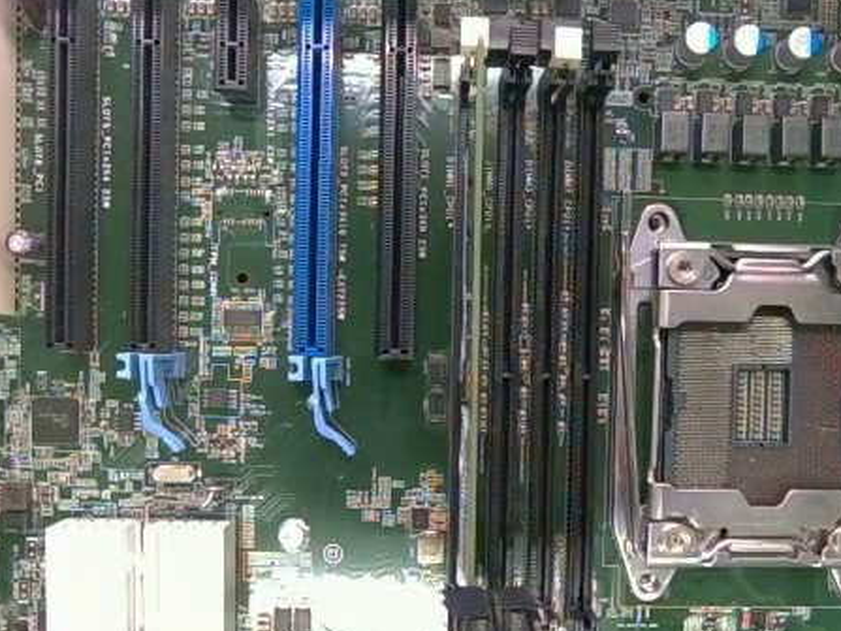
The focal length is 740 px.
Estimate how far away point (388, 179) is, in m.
0.19
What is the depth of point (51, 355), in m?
0.19
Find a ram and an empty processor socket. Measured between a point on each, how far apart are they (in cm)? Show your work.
Ram: at (465, 315), depth ≈ 19.2 cm
Empty processor socket: at (766, 402), depth ≈ 19.4 cm
Difference in the image plane ≈ 8.2 cm
Depth difference = 19.4 − 19.2 = 0.2 cm
Straight-line distance = √(difference in the image plane² + depth difference²) = √(8.2² + 0.2²) = 8.2 cm
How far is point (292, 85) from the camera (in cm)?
19.0
